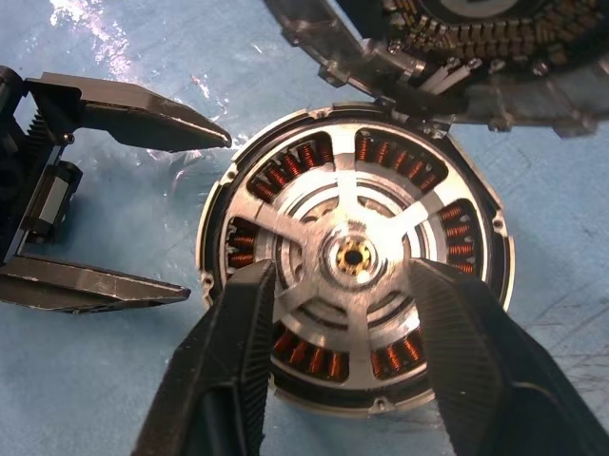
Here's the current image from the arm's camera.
- farther from viewpoint the spoked rotor seen at x=355, y=254 vs the point at x=258, y=406: The spoked rotor seen at x=355, y=254.
- more distant of the point at x=68, y=396 / the point at x=294, y=232: The point at x=68, y=396.
- the point at x=457, y=16 distance from lens: 87 millimeters.
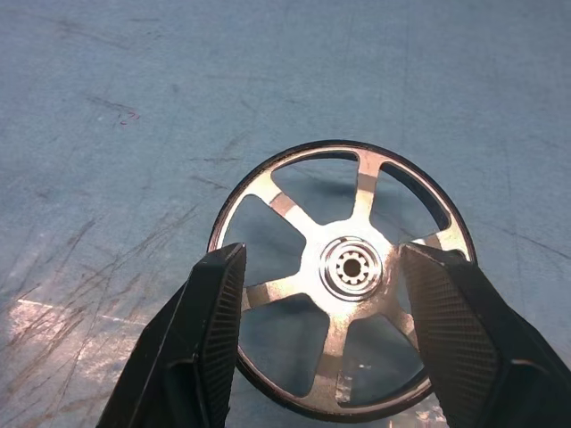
- farther from viewpoint the point at x=252, y=43 vs the spoked rotor seen at x=343, y=268: The point at x=252, y=43.
- more distant of the point at x=90, y=250 / the point at x=21, y=58: The point at x=21, y=58.
- the point at x=53, y=72 distance from lens: 191 millimeters.
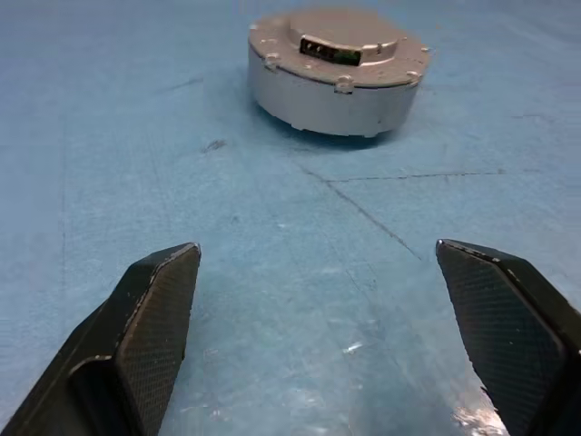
- farther from viewpoint the point at x=190, y=320 vs the lid seen at x=342, y=34: The lid seen at x=342, y=34.
- more distant of the point at x=95, y=139 / the point at x=345, y=413: The point at x=95, y=139.
- the point at x=298, y=173 distance from lens: 161 millimeters.
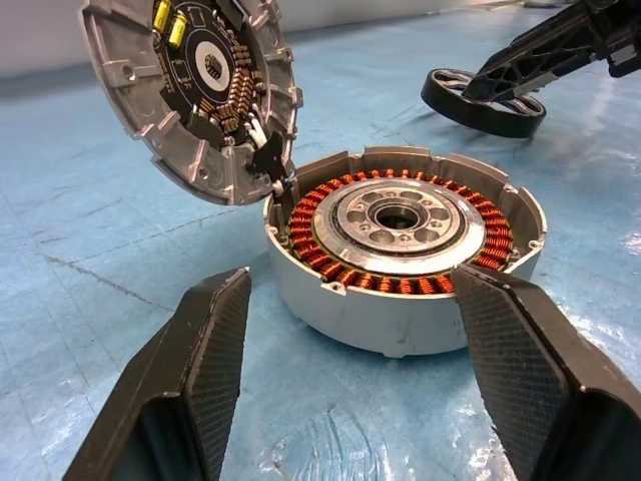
- farther from viewpoint the point at x=234, y=391 vs the silver hub seen at x=398, y=213: The silver hub seen at x=398, y=213.
- more distant of the point at x=288, y=51 / the point at x=583, y=210: The point at x=583, y=210.
- the point at x=409, y=339 distance from lens: 114 millimeters.
